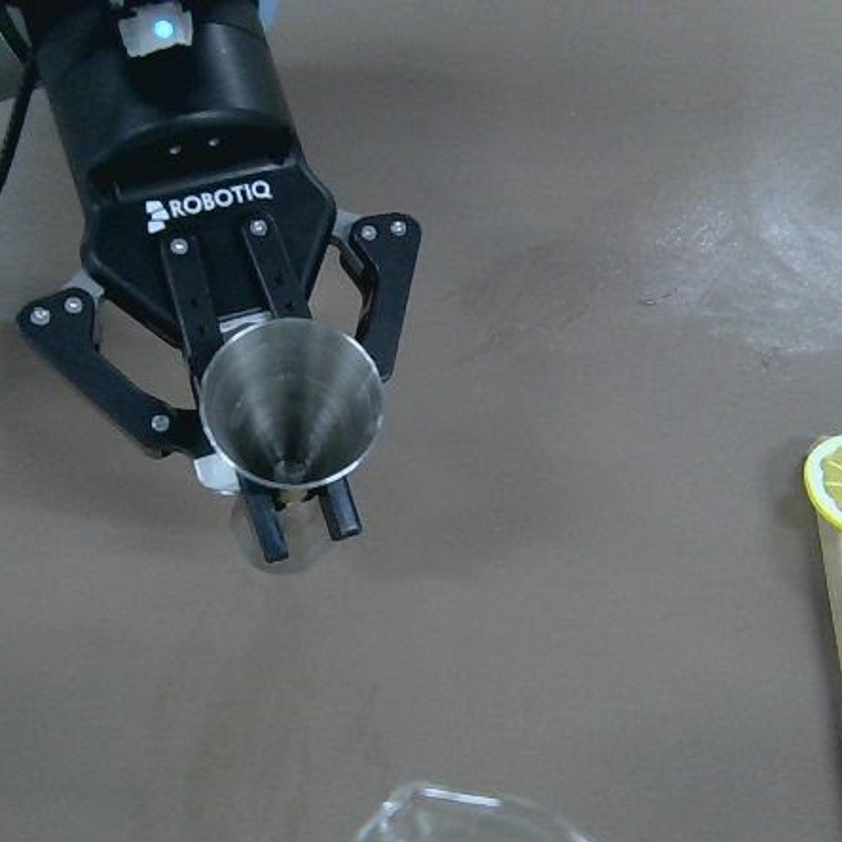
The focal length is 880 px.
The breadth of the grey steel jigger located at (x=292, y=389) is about 4.4 centimeters.
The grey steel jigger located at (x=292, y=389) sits 23.1 centimeters from the camera.
